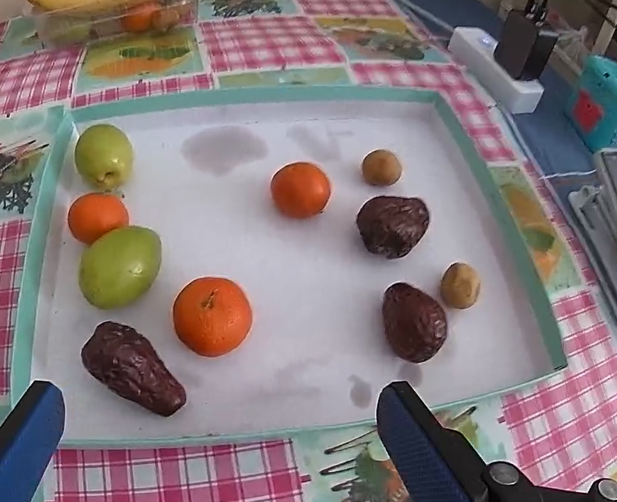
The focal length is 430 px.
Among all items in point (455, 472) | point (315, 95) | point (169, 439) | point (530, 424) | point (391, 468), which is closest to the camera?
point (455, 472)

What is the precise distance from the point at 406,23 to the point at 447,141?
8.93 inches

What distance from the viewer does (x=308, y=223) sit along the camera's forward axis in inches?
10.24

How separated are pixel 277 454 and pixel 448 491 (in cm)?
13.3

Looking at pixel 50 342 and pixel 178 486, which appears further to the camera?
pixel 50 342

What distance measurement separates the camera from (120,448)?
0.546ft

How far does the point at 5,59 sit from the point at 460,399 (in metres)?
0.521

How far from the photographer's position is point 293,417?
0.197 meters

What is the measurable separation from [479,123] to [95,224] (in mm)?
319

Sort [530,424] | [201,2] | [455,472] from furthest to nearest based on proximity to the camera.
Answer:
[201,2]
[530,424]
[455,472]

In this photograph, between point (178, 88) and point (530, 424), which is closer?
point (530, 424)

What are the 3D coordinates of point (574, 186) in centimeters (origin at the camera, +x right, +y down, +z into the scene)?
(24.7, -6.0, 33.2)

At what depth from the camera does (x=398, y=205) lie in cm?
23.9

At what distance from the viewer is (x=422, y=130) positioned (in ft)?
1.074

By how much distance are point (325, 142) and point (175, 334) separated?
174 mm

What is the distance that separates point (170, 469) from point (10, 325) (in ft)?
0.413

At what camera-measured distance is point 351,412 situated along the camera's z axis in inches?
7.97

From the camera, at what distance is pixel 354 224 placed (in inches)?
10.42

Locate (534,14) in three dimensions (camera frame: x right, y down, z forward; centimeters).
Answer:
(22.6, -21.8, 31.6)

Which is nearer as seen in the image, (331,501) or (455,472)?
(455,472)

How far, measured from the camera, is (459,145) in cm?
30.1

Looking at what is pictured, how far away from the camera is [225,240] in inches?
9.68

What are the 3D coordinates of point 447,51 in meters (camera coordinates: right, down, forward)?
(0.161, -0.214, 0.412)
